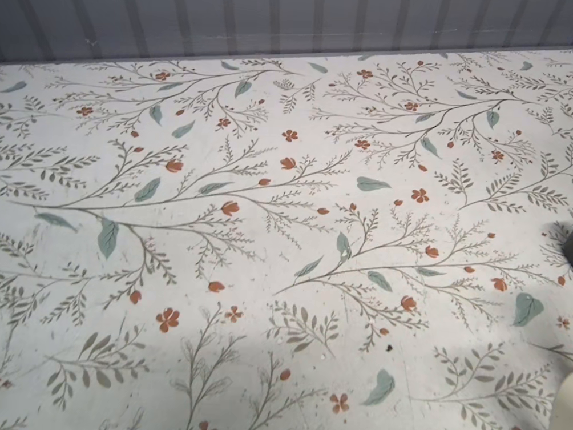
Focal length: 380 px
Depth estimate for pixel <500, 422>, please. No need to be exact. approximately 224 mm
Distance from pixel <500, 422> to pixel <82, 270>? No need to be exact. approximately 307 mm
How do pixel <394, 159> and pixel <82, 270> compare, which is closer to the camera? pixel <82, 270>
Please compare pixel <123, 233> and pixel <384, 387> and say which is nearer to the camera. pixel <384, 387>
please estimate depth for pixel <36, 217>
No need to be exact. approximately 330 mm
In this picture, how far from the camera is pixel <460, 75>? No need to be exact. approximately 481 mm
